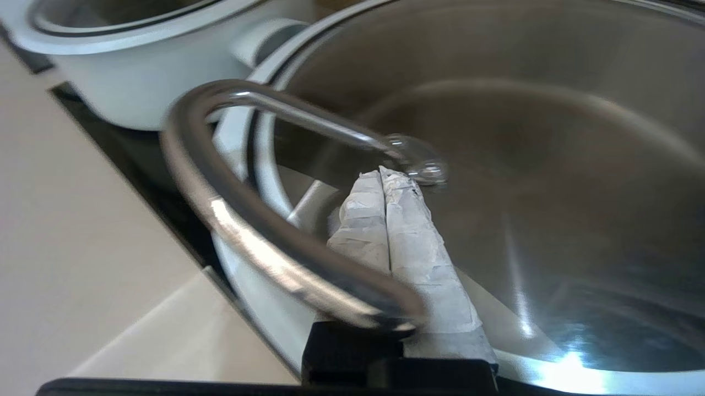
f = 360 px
What's the 3D distance the point at (x=572, y=38) to the point at (x=399, y=99) in cm?
Answer:
15.3
what depth is the point at (x=121, y=225) at
(in cm)
Answer:
32.4
Which is at a greater distance from the camera, the point at (x=337, y=24) or the point at (x=399, y=99)?
Answer:
point at (x=399, y=99)
How far from the camera would you say the point at (x=423, y=42) is in cm?
Answer:
31.4
i need the depth for the point at (x=572, y=38)
(in cm)
Answer:
29.5
Q: distance between the point at (x=337, y=24) and the point at (x=621, y=86) in cm?
Answer:
24.0
How far is the point at (x=621, y=86) from me, looking through this camera in cm?
Answer:
29.1
